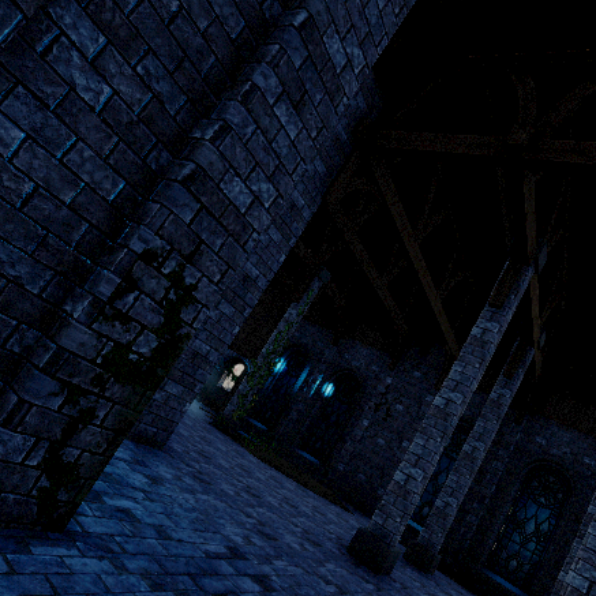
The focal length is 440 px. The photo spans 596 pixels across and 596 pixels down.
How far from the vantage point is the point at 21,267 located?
273 centimetres

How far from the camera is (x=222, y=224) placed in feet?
11.1

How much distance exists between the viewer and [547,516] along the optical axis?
12.8 metres

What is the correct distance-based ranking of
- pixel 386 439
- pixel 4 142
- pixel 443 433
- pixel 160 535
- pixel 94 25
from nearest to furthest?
pixel 4 142, pixel 94 25, pixel 160 535, pixel 443 433, pixel 386 439

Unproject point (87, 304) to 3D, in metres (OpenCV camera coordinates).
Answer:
(-1.32, 0.06, 2.82)

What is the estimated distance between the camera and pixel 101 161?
2.92 meters

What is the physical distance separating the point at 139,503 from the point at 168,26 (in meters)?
4.21

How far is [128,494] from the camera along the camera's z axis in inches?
177

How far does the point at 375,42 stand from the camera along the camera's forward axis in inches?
162

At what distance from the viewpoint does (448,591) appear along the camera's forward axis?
31.2 ft

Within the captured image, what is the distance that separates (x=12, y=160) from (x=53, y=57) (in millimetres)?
609

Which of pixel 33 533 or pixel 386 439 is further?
pixel 386 439

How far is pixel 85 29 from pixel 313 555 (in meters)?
6.43

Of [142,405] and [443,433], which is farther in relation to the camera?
[443,433]

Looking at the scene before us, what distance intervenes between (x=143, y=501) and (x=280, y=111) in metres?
4.01

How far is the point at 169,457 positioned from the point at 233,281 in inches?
120

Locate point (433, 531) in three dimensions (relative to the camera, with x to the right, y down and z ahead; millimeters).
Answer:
(3458, 5994, 10499)

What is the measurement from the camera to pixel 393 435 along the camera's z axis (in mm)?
15989

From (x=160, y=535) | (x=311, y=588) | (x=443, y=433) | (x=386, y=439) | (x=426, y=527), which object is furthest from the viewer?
(x=386, y=439)

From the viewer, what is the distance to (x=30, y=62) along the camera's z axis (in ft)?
8.34

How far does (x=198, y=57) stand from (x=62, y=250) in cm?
162

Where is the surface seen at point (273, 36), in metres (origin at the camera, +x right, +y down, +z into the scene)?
(-0.17, -1.93, 3.48)
